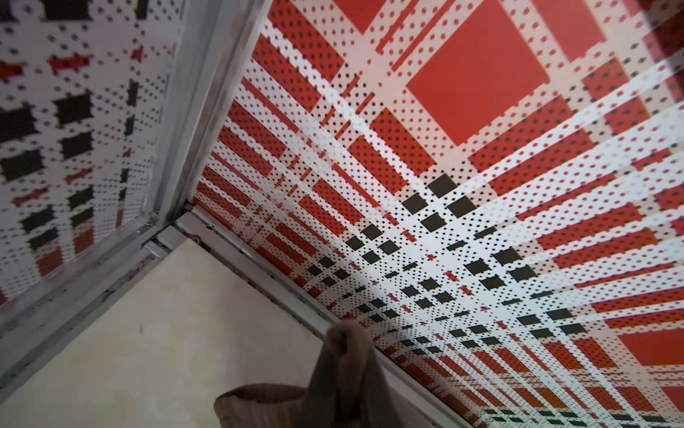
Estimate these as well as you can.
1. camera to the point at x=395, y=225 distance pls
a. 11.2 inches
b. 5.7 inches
a
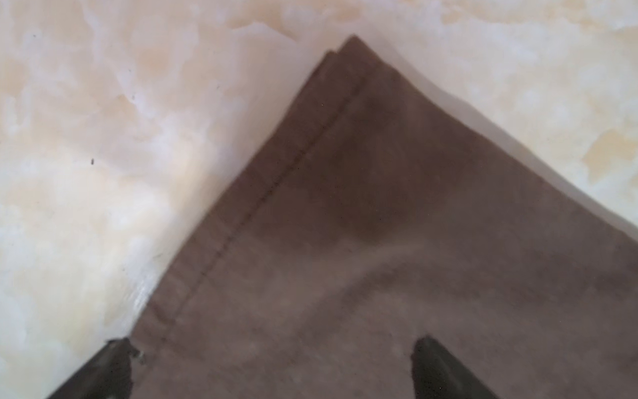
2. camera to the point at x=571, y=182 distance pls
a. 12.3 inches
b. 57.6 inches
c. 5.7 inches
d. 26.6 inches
c
